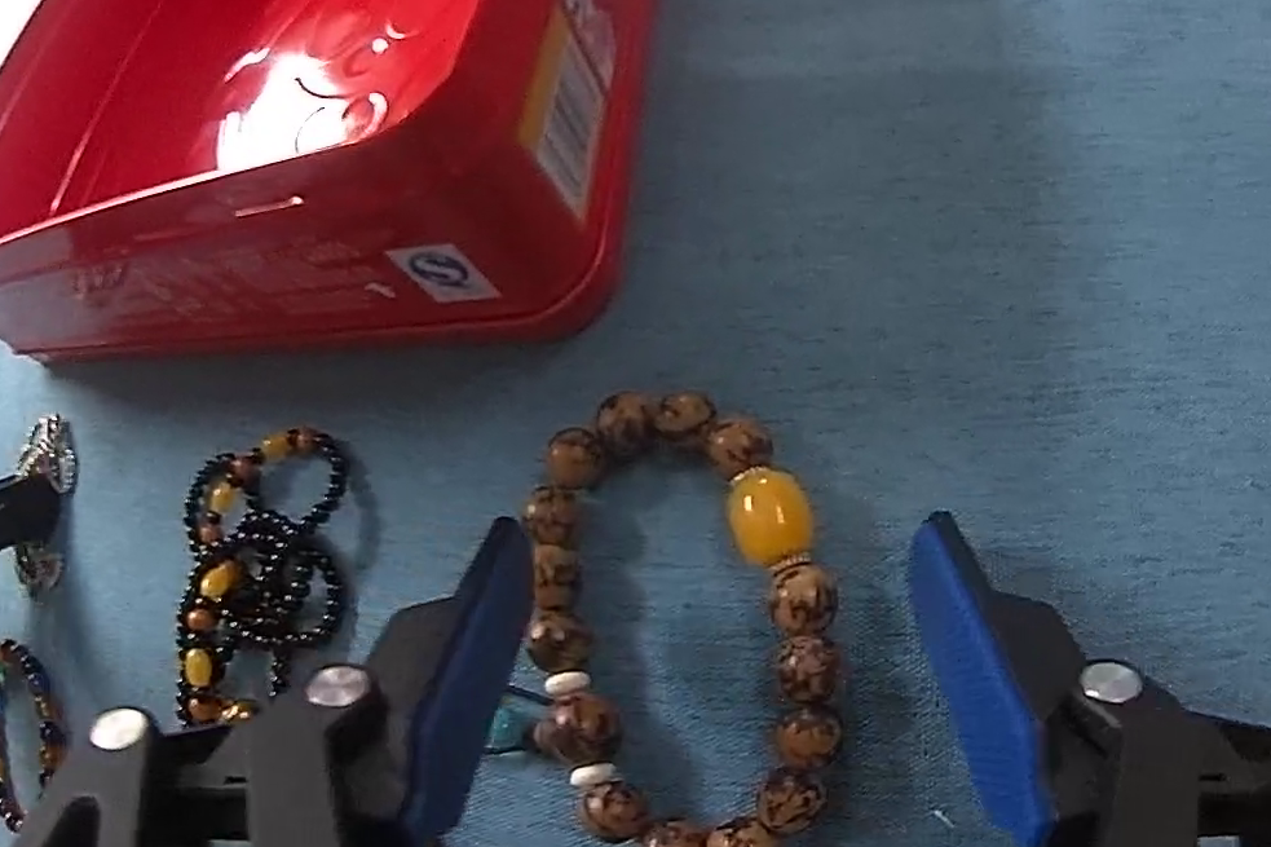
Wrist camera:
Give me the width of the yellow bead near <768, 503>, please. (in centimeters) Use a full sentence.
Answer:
To fit around the yellow bead near <768, 503>, the fingers should spread 1.4 centimetres.
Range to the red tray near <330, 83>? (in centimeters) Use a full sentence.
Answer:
Along the camera's viewing axis, the red tray near <330, 83> is 22.2 centimetres out.
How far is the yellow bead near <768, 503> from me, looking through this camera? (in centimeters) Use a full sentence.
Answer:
The yellow bead near <768, 503> sits 12.7 centimetres from the camera.
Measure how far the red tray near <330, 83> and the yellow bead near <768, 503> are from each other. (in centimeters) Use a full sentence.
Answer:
Taking depth into account, the red tray near <330, 83> and the yellow bead near <768, 503> are 19.4 centimetres apart.
